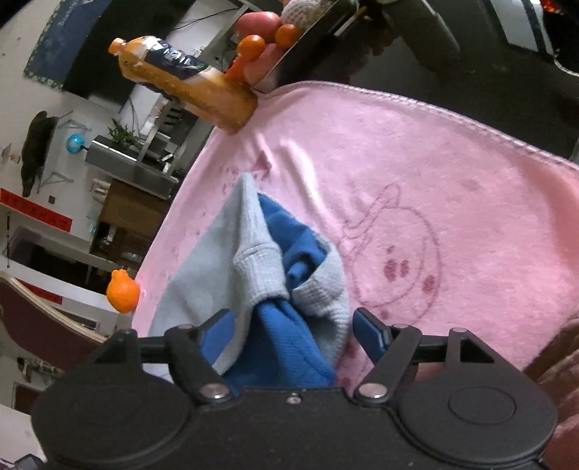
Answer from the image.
Of the point at (371, 271) and the point at (247, 126), the one nearer the lens is the point at (371, 271).
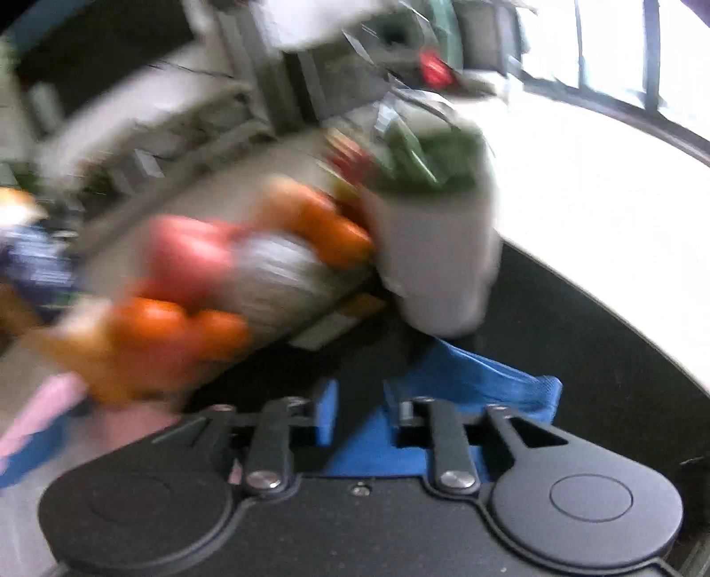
Of the point at (362, 459) and the point at (311, 302), the one nearer the lens is the point at (362, 459).
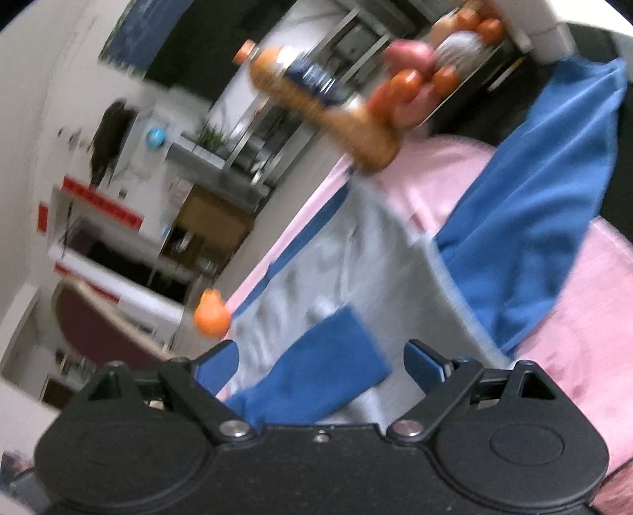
Of the point at (418, 128) and the point at (331, 195), the one nearer the lens is the point at (418, 128).
